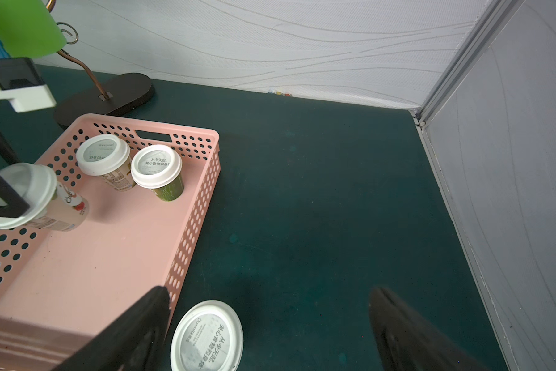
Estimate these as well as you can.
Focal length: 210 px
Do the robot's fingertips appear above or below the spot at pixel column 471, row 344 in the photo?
above
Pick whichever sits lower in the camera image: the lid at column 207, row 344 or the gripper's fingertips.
the lid at column 207, row 344
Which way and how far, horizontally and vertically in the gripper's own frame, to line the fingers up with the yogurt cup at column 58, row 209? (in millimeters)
261 mm to the left and 57 mm down
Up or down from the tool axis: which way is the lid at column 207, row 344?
down
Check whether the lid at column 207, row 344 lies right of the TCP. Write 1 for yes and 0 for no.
0
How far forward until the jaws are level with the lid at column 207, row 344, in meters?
0.055 m
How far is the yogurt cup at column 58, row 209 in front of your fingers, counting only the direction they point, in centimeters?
15.3 cm
